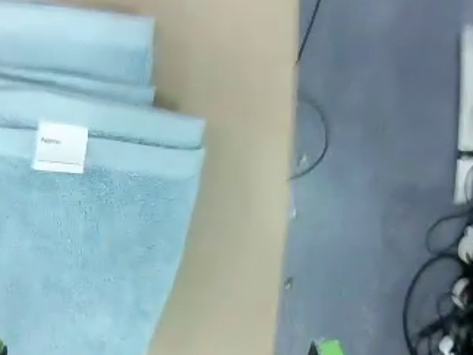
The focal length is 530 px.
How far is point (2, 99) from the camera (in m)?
0.33
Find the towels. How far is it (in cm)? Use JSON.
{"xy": [44, 198], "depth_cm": 34.8}
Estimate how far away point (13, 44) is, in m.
0.33
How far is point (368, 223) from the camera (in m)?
1.39
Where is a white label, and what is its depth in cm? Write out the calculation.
Location: (59, 147)
Opposite edges: (35, 144), (86, 151)
Size in the image = √((86 - 35)² + (151 - 144)²) = 51 px
True size ≈ 3.4 cm
Distance = focal length × true size / size in the image = 530 × 3.4 / 51 = 35.3 cm
